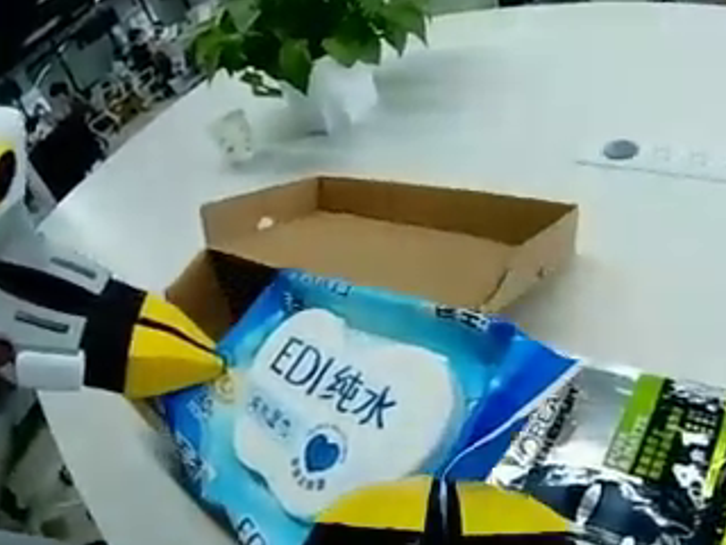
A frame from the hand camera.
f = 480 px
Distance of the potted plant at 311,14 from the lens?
60.3 cm.
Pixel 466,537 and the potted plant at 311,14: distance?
67.2 cm.
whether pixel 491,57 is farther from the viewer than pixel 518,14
No.
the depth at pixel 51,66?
490.5 cm.
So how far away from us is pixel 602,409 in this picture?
26.8 cm.
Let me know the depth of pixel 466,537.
7.8 cm.
